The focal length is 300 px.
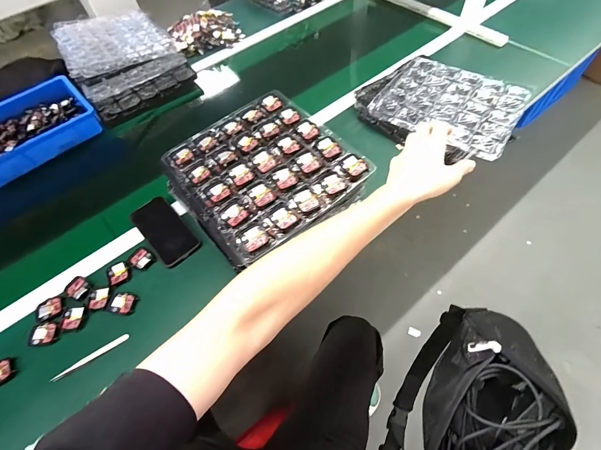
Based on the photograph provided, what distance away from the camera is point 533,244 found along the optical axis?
123.4 centimetres

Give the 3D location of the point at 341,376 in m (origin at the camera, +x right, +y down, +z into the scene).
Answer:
(0.089, 0.324, 0.625)

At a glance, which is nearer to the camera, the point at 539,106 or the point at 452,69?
the point at 452,69

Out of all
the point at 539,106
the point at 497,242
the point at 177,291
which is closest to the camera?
the point at 177,291

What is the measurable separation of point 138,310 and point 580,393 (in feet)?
4.656

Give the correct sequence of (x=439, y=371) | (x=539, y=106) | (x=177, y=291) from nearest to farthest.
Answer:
(x=439, y=371) < (x=177, y=291) < (x=539, y=106)

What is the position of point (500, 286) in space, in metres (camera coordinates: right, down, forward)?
(0.893, 0.277, 1.304)

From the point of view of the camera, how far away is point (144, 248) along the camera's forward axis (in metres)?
0.582

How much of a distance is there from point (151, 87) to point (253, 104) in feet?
1.421

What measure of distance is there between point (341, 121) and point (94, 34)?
2.436 ft

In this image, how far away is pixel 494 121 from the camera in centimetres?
63.1

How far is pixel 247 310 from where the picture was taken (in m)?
0.275

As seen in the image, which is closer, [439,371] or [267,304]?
[267,304]

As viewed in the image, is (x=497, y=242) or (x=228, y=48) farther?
(x=497, y=242)

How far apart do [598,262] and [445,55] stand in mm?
934

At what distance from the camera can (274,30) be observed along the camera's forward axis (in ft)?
3.328

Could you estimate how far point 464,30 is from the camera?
88.4 centimetres

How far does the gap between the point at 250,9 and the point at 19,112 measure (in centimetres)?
82.3

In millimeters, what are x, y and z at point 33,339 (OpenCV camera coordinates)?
(-447, 192, 499)

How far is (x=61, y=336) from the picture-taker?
1.686ft

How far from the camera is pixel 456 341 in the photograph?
43.2cm

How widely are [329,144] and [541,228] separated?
3.917ft

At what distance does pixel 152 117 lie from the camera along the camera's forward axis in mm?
847
